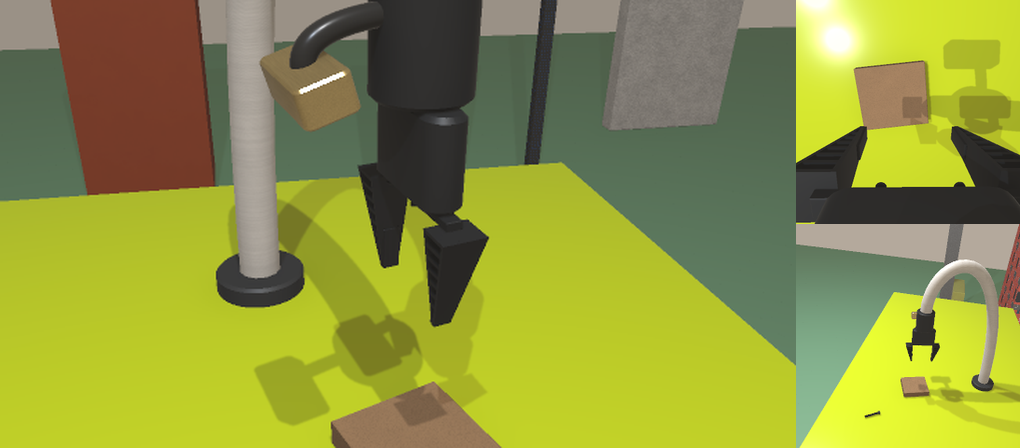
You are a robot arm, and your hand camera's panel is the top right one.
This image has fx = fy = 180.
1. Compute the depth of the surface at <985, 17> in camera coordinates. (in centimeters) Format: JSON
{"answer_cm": 25.8}
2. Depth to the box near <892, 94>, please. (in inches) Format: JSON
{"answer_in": 10.4}
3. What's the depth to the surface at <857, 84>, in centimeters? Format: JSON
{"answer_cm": 25.4}
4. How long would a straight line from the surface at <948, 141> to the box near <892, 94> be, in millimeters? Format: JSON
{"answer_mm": 132}
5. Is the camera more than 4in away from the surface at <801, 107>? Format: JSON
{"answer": true}
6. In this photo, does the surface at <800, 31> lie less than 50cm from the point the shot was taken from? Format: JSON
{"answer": true}
